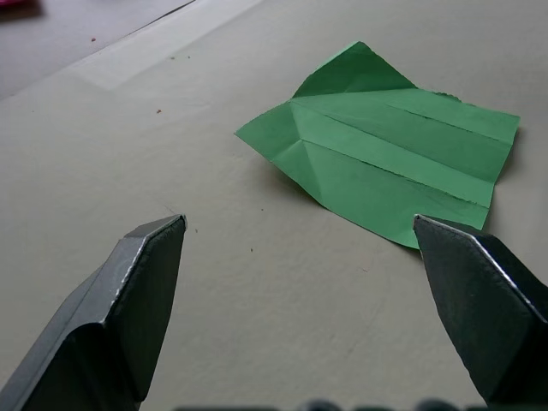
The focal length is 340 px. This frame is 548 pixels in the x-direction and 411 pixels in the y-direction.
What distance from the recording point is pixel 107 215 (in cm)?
19.5

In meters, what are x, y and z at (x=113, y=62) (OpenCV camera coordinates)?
(-0.135, -0.120, 0.282)

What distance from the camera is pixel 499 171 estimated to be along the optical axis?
0.212m

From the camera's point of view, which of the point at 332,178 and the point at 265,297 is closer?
the point at 265,297

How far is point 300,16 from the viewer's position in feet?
1.037

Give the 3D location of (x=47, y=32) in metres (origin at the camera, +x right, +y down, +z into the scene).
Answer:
(-0.210, -0.160, 0.312)

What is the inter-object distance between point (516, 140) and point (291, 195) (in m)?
0.163

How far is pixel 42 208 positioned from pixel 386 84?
251 mm

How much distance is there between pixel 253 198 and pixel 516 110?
206 mm

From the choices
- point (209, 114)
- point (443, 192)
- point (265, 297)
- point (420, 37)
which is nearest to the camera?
point (265, 297)

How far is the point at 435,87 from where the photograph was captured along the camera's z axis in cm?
25.7

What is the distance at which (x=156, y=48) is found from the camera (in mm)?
292

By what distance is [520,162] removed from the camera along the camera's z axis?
0.218 m

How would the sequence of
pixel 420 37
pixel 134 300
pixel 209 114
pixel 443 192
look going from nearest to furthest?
pixel 134 300, pixel 443 192, pixel 209 114, pixel 420 37

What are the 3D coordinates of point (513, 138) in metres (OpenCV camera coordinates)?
(0.162, -0.045, 0.226)

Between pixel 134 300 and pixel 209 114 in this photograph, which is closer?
pixel 134 300

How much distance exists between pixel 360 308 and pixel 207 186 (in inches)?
4.35

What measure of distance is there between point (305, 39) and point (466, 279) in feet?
0.889

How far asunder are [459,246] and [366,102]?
0.626ft

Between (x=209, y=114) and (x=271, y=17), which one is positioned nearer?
(x=209, y=114)

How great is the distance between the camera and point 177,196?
201mm

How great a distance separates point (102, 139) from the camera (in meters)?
0.230

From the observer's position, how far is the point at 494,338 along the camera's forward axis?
0.219ft
